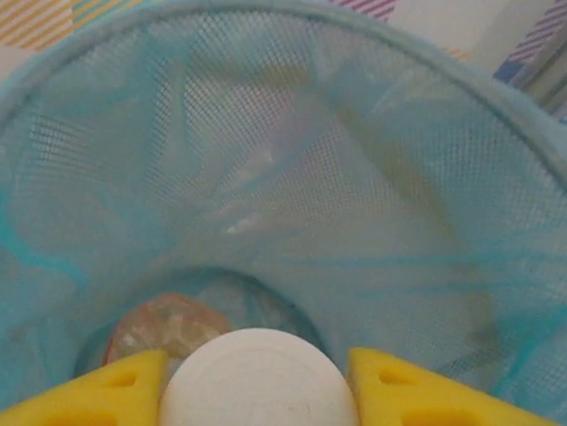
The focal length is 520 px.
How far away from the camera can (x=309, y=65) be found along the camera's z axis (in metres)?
0.28

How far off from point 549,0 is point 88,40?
15.43 inches

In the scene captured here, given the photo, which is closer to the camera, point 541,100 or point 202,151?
point 202,151

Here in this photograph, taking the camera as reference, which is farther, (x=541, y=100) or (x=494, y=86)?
(x=541, y=100)

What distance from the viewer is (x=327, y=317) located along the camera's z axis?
42.0 cm

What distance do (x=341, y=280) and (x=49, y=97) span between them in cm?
25.5

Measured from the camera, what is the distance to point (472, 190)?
0.922ft

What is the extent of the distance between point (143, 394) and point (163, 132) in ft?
0.70

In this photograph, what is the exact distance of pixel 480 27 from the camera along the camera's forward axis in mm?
453

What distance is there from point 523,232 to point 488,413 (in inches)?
7.97

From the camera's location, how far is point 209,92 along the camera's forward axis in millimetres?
271

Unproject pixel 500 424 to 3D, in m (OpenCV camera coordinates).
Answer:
(0.028, 0.028, 0.071)

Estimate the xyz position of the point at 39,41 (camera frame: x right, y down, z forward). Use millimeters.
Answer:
(-218, -152, 442)

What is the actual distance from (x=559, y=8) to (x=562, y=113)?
0.10 m

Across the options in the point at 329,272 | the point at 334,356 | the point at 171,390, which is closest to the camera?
the point at 171,390

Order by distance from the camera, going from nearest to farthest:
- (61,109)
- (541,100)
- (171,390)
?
(171,390), (61,109), (541,100)

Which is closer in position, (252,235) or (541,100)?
(252,235)

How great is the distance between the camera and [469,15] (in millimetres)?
442

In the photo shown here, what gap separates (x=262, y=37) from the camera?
256 mm

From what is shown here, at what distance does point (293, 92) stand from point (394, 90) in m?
0.06

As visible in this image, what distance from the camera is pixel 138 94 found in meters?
0.24

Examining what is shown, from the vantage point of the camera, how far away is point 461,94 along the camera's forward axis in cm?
26.4

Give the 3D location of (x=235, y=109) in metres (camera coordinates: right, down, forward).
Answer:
(-0.027, -0.058, 0.290)
